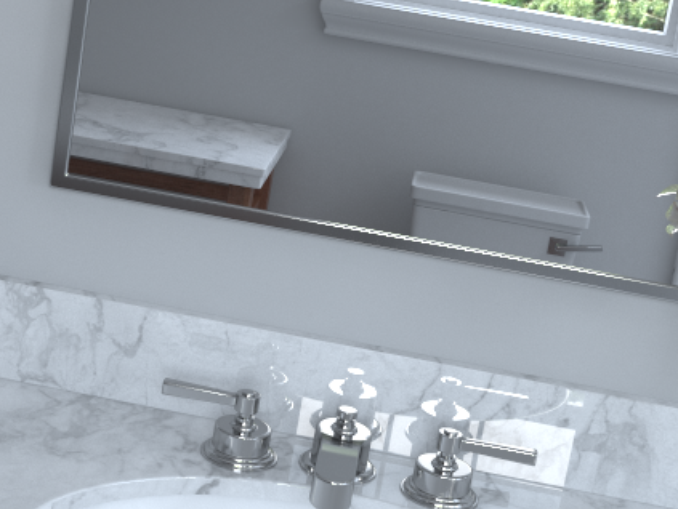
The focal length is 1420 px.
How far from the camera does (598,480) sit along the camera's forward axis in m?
1.51

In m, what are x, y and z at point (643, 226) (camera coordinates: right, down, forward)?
(0.30, -0.03, 1.43)

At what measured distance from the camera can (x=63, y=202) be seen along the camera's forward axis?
4.93 feet

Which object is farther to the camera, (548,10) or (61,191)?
(61,191)

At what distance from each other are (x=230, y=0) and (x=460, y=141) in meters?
0.27

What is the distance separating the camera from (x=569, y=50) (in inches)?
54.9

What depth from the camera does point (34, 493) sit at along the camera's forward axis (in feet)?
4.26

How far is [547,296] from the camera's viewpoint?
149cm

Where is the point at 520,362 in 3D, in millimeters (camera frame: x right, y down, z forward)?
(189, 112, 1507)

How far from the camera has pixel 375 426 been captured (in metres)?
1.52

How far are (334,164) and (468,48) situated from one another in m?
0.18

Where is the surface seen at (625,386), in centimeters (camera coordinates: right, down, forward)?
(30, 14, 150)

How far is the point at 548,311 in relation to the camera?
1490 millimetres

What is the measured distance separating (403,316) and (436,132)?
206 mm

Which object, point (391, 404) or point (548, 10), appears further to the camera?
point (391, 404)

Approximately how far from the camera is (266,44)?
1415 mm

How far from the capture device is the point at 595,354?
1.50m

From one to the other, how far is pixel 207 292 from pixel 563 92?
43 cm

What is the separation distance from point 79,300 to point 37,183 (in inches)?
5.2

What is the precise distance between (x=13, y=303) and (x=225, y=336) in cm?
23

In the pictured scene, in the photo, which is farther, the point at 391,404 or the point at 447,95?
the point at 391,404
